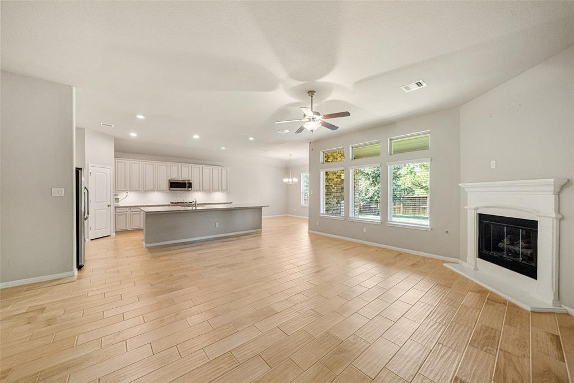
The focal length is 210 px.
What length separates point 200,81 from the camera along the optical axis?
10.7 feet

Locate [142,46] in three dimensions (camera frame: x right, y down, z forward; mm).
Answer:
(-1685, -1679, 2480)

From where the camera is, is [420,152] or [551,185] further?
[420,152]

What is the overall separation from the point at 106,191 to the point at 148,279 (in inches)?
187

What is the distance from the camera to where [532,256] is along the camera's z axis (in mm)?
2918

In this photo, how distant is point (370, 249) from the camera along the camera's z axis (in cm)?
516

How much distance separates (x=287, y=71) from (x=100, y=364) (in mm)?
3578

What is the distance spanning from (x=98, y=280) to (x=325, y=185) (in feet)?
18.9

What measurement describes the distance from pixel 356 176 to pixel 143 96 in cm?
525

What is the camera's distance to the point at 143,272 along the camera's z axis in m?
3.64

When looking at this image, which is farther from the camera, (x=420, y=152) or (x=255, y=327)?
(x=420, y=152)

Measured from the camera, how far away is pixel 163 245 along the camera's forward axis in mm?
5441

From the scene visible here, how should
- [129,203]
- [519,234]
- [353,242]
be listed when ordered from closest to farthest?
[519,234], [353,242], [129,203]

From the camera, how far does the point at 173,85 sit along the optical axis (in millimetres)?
3387

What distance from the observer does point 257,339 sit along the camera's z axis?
1.97m

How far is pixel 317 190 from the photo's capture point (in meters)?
7.05

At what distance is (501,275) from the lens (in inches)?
129

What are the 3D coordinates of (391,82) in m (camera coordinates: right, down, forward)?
(1.60, -1.66, 3.26)

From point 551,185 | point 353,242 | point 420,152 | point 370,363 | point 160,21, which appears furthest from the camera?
point 353,242

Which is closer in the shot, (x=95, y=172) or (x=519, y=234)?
(x=519, y=234)

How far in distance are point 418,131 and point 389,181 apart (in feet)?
4.14

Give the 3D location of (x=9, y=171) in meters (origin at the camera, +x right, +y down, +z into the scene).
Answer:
(-3.96, -0.28, 3.04)

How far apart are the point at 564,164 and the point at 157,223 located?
735 centimetres
